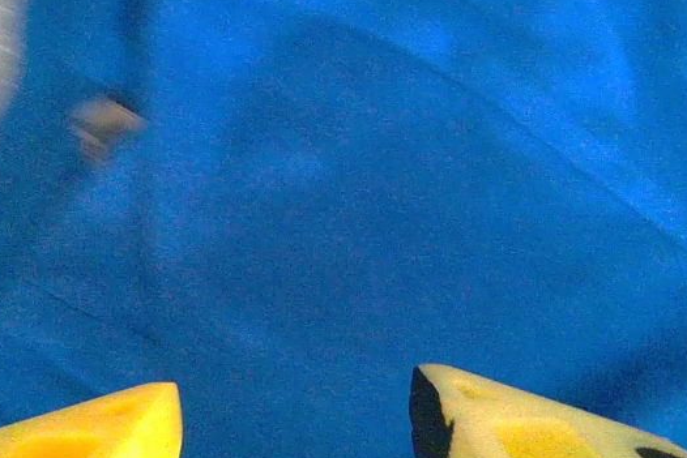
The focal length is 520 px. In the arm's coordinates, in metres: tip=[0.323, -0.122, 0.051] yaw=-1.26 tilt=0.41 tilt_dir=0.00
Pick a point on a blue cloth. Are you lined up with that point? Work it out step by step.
Blue cloth: pixel (422, 149)
Where the gripper would land: (276, 328)
Gap right in the picture: about 0.039 m
Gap up in the picture: about 0.045 m
Picture right, in the arm's axes = (cos(yaw), sin(yaw)) = (cos(-1.26), sin(-1.26)) = (0.306, -0.952)
Picture up, in the arm's axes = (-sin(yaw), cos(yaw)) = (0.952, 0.306)
Move = gap right * picture right + gap up * picture up = 0.039 * (0.306, -0.952) + 0.045 * (0.952, 0.306) = (0.055, -0.023) m
Target = tip + move = (0.323, -0.122) + (0.055, -0.023) = (0.378, -0.145) m
Distance to move = sqrt(0.055^2 + (-0.023)^2) = 0.060 m
Lined up (within 0.02 m)? 0.060 >= 0.02, so no
